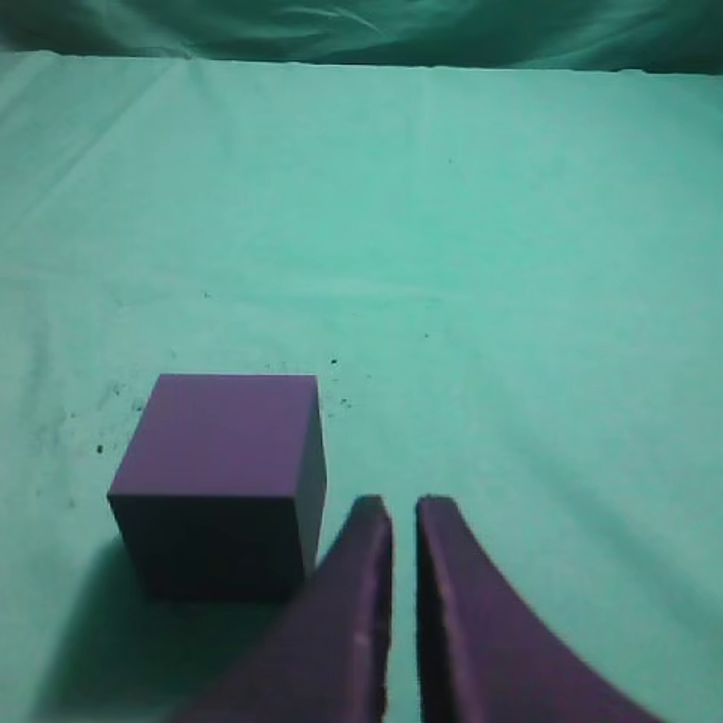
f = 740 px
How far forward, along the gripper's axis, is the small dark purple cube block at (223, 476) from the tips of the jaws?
3 in

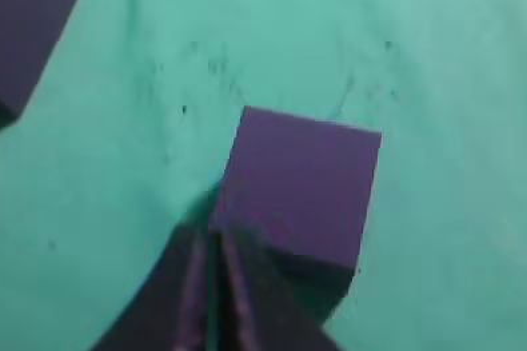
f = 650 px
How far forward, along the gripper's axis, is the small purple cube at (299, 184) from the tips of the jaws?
4 in

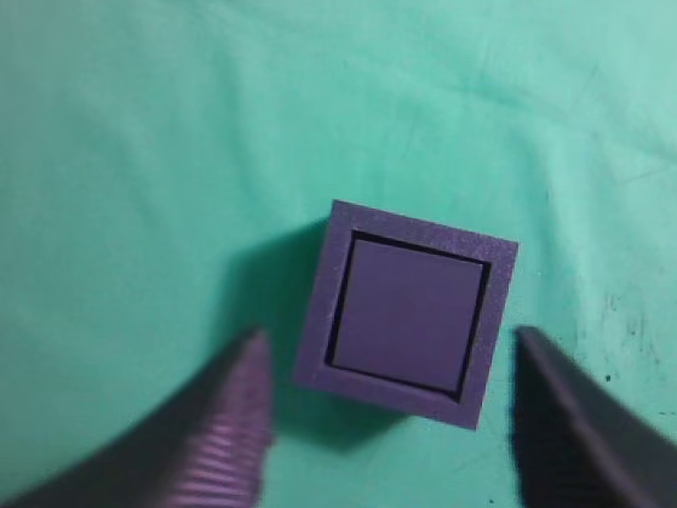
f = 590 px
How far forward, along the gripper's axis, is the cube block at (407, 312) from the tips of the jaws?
4 in

